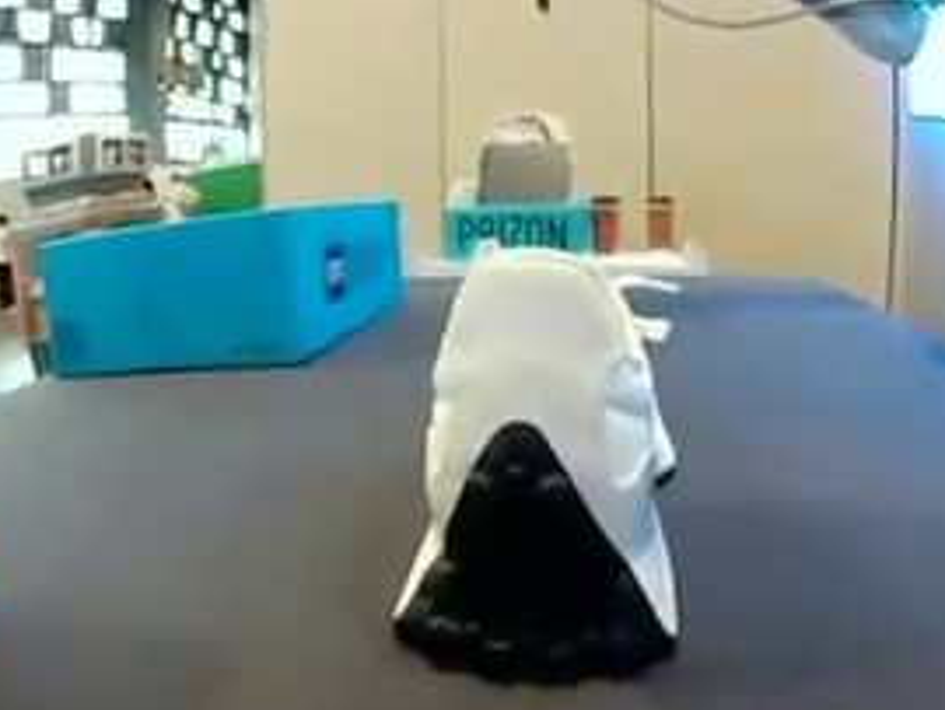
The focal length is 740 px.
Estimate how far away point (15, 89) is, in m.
4.718
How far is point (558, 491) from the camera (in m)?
0.193
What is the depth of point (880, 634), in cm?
23.5
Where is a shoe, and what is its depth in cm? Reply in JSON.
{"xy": [547, 449], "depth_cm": 19.3}
